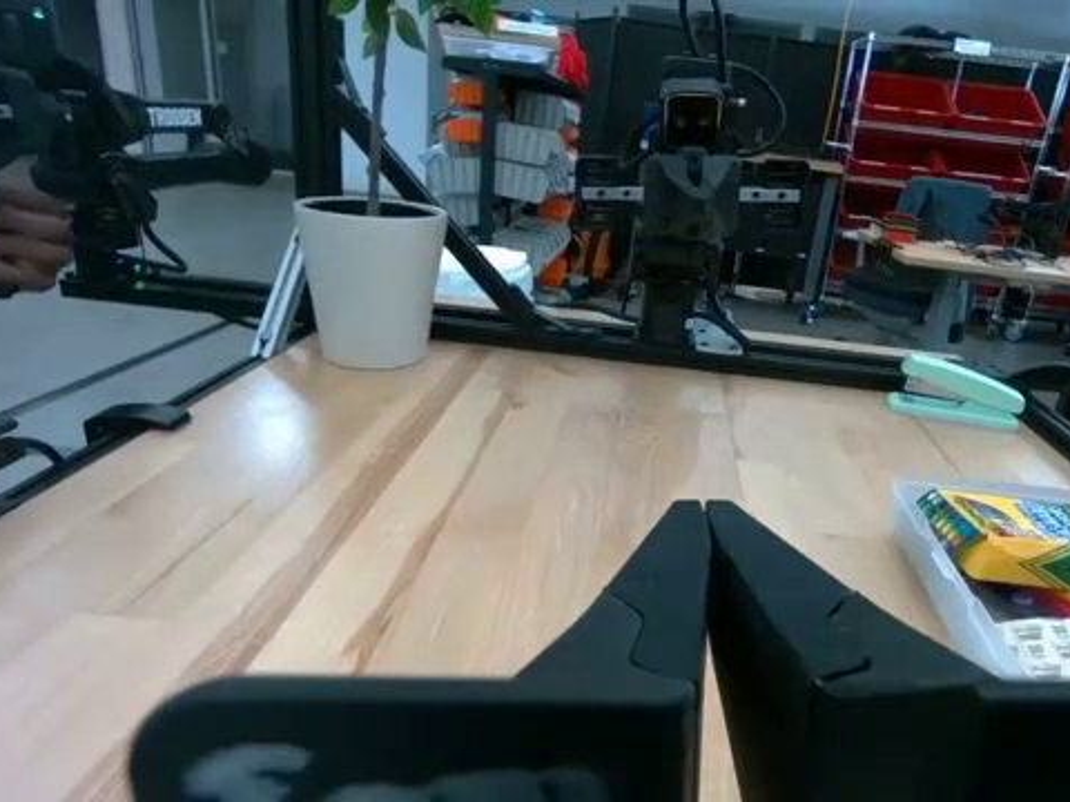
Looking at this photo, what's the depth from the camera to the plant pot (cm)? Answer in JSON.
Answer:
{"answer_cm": 60.2}
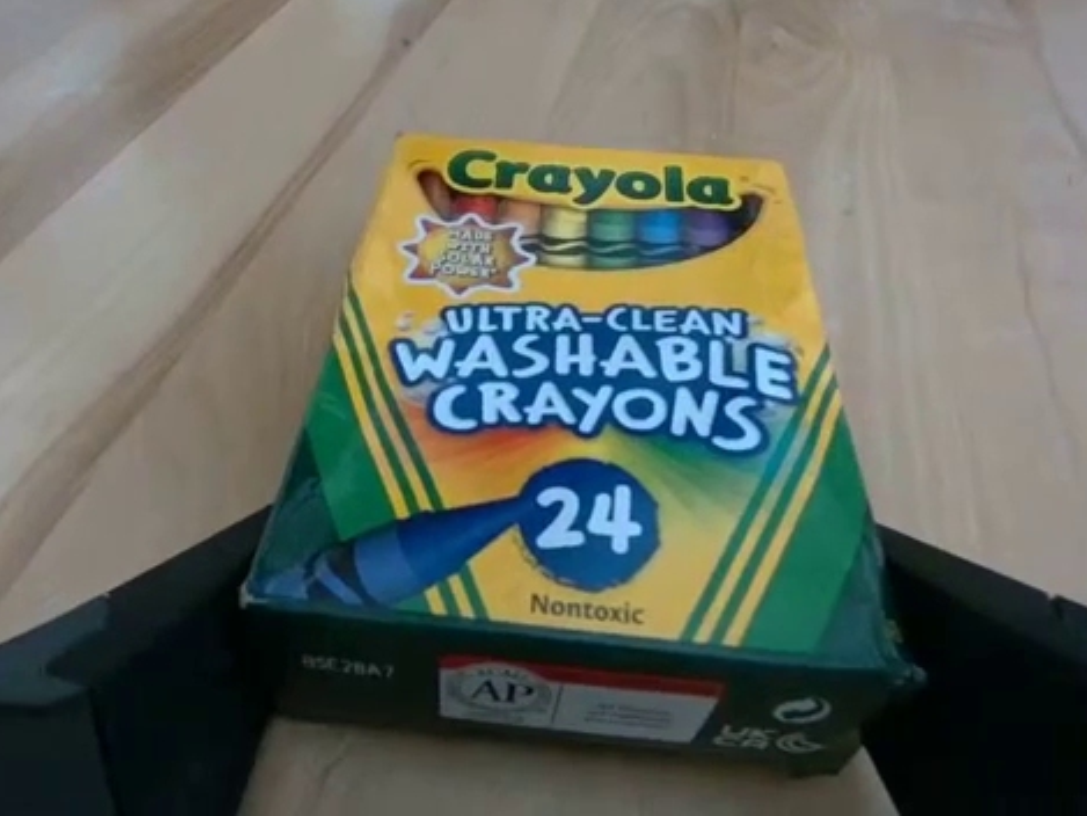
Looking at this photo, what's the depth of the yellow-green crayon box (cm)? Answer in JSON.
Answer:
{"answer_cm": 7.6}
